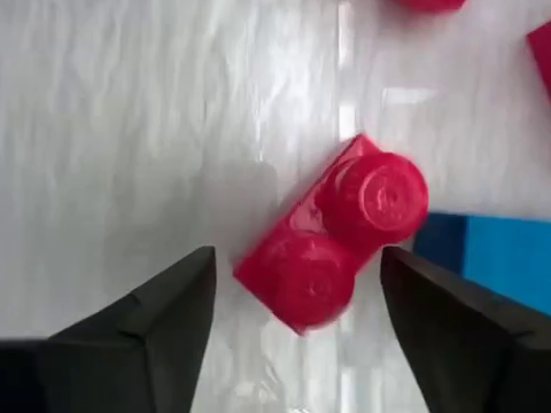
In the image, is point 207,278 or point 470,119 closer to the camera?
point 207,278

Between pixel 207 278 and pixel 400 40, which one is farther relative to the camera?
pixel 400 40

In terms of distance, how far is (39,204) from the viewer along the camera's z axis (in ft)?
0.43

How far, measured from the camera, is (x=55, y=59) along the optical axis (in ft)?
0.43

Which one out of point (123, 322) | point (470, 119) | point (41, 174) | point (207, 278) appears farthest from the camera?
point (470, 119)

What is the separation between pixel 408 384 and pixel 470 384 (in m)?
0.09

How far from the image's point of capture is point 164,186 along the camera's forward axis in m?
0.14

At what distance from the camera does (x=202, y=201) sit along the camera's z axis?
13.8 centimetres

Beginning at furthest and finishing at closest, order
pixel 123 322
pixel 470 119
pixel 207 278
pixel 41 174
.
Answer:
pixel 470 119 → pixel 41 174 → pixel 207 278 → pixel 123 322

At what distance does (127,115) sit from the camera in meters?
0.13

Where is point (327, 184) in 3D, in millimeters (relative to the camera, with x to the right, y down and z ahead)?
(15, -7, 110)

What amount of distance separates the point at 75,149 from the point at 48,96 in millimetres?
21

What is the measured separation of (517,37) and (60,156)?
0.18 m

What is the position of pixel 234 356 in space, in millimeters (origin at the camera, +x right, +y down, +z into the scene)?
(-15, 56, 139)

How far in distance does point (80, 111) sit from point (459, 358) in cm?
13.8

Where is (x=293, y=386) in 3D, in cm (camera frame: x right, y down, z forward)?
(0.7, 6.9, 14.2)

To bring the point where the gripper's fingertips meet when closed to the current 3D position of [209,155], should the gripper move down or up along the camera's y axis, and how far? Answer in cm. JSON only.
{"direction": "up", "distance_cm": 3.8}

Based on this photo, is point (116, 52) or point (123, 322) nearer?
point (123, 322)

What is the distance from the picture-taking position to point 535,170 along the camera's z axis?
0.15m

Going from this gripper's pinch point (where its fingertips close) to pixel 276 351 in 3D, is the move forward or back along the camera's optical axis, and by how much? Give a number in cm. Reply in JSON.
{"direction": "forward", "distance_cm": 3.1}

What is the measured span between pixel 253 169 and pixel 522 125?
11.2 centimetres

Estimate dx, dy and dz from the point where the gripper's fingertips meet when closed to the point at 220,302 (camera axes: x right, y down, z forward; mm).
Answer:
(-27, 17, 29)

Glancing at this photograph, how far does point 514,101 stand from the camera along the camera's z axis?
0.15 meters

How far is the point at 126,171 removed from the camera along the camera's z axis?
13.4cm

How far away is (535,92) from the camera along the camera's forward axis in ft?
0.51

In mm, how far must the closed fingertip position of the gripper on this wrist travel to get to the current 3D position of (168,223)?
55

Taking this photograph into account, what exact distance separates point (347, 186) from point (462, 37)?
97 millimetres
